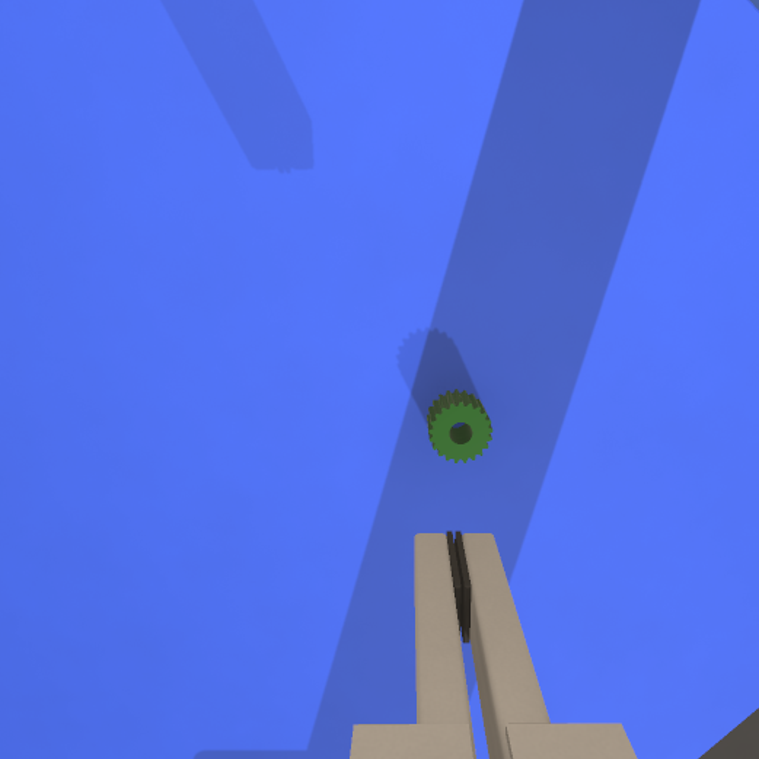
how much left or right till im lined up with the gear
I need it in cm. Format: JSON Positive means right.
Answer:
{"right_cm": 1.0}
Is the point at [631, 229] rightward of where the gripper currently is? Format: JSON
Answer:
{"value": true}
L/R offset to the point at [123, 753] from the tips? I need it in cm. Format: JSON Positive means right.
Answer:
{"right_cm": -18.0}
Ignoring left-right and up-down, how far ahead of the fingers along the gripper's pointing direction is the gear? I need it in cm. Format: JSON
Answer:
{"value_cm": 8.5}
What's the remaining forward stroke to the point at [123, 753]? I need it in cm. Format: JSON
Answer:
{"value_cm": 9.8}
